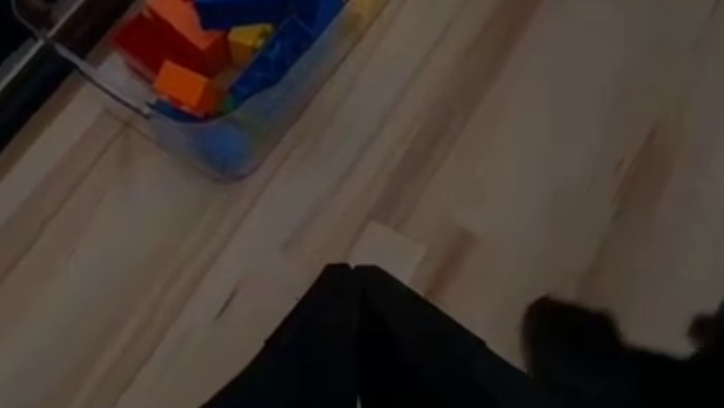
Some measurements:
Query: How far is the surface at column 631, row 125 from me, looking through this camera? Answer in a sentence.
Result: I'd estimate 47.1 centimetres.
Query: Compare the depth of the surface at column 350, row 38 and the surface at column 239, row 305; which is closer to the camera? Answer in a sentence.
Result: I'd say the surface at column 239, row 305.
Query: Going by depth from the camera, is the surface at column 274, row 375 the nearer one relative to the surface at column 701, row 118? Write 1 for yes and 0 for no.
Result: 1
Query: How long would a straight line from the surface at column 274, row 375 to the surface at column 701, row 118 be? Tell me briefly.
Result: Around 48.8 centimetres.
